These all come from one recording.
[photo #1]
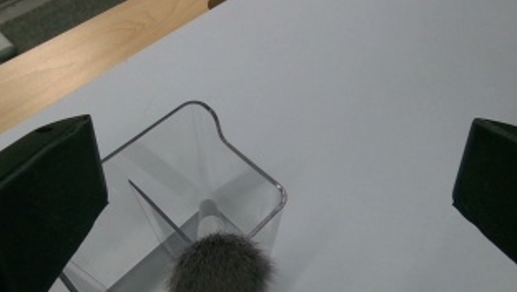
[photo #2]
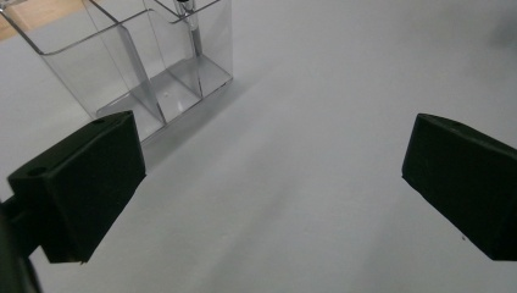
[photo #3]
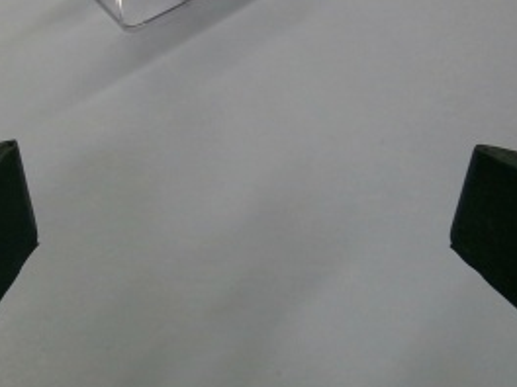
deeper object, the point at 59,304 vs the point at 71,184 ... the point at 71,184
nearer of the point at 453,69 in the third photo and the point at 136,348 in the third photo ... the point at 136,348 in the third photo
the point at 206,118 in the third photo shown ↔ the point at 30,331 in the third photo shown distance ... 0.128 metres
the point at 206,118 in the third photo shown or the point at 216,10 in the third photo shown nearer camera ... the point at 206,118 in the third photo shown
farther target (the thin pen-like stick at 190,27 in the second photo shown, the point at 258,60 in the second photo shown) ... the point at 258,60 in the second photo shown
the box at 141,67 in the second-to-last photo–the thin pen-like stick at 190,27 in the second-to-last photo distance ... 0.044 metres
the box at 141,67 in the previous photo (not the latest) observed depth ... 0.170 metres
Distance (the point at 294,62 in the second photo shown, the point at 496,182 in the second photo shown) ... 0.242 metres
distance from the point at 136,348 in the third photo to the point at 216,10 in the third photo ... 0.199 metres
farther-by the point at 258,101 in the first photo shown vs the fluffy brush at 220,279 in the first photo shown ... 0.210 metres
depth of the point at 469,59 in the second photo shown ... 0.298 metres
